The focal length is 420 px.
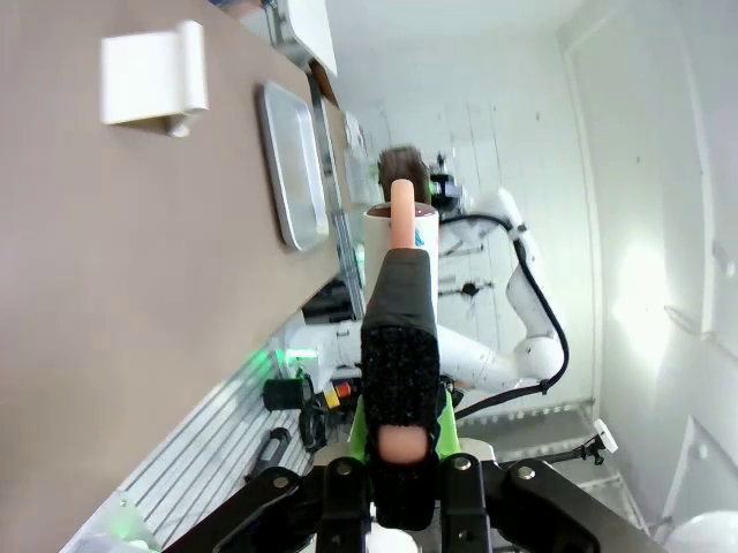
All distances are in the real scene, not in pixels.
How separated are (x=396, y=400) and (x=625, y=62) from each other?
3048mm

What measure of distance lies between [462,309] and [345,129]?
2113 mm

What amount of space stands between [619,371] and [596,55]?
2573mm

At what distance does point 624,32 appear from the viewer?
79.36 inches

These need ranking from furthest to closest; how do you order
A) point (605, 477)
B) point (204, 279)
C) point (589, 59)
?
point (605, 477), point (589, 59), point (204, 279)

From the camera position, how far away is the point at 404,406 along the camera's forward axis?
0.100 meters

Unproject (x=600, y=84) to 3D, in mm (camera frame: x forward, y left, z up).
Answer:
(2623, -1774, 1525)

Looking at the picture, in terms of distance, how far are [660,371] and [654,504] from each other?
107.5cm

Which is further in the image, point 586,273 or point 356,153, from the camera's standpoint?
point 586,273

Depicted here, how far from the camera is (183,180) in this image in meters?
0.496

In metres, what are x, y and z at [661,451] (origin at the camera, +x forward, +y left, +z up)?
(2.310, -2.093, -1.205)

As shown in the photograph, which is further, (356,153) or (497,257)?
(497,257)

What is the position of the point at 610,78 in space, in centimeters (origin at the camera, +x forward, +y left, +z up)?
(242.2, -174.5, 147.8)

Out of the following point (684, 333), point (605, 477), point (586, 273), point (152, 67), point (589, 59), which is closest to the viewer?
point (152, 67)

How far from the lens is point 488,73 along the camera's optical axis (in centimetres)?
336.2

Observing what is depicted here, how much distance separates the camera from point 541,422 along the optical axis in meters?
3.850

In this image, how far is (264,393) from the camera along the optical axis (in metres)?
0.936

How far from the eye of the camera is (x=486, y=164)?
3570 millimetres

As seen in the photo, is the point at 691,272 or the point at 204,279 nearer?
the point at 204,279

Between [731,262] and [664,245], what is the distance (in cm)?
68.2

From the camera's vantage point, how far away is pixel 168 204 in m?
0.460

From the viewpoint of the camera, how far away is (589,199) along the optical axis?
3.338 metres

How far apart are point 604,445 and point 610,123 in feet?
9.399
